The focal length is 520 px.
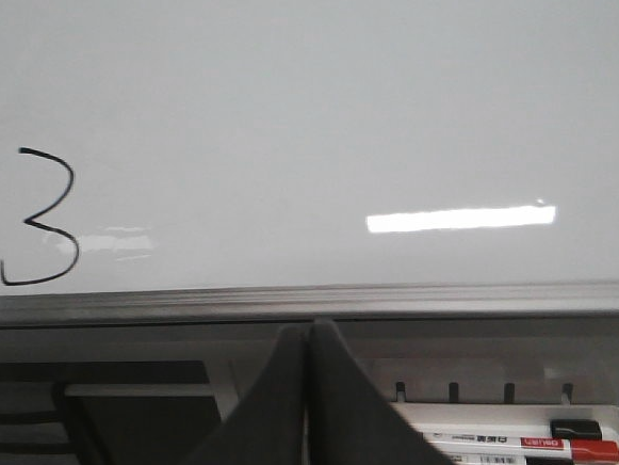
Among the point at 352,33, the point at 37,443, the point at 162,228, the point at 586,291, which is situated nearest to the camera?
the point at 586,291

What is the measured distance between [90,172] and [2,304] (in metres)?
0.113

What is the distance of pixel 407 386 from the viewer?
0.409 m

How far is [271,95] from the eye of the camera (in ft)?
1.099

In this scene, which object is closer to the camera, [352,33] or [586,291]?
[586,291]

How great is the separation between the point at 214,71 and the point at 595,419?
368 mm

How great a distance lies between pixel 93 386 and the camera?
45.6 cm

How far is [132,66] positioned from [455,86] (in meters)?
0.214

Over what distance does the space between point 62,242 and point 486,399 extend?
33.2 centimetres

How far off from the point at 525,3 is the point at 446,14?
4.4 centimetres

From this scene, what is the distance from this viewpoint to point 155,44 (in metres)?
0.352

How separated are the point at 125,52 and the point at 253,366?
246 mm

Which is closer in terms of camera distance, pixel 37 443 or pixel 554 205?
pixel 554 205

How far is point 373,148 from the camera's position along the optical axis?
0.321m

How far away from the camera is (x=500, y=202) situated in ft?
1.004

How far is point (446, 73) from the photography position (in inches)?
12.29

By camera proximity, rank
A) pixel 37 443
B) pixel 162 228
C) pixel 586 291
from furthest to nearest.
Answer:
pixel 37 443, pixel 162 228, pixel 586 291

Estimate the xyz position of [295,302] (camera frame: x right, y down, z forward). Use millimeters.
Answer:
(-9, 44, 327)

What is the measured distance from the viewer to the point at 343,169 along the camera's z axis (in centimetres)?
32.5

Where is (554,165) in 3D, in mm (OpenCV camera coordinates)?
(140, -38, 300)

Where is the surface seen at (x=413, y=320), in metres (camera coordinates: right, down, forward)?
(0.064, 0.053, 0.320)

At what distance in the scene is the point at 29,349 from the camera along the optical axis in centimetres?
41.1
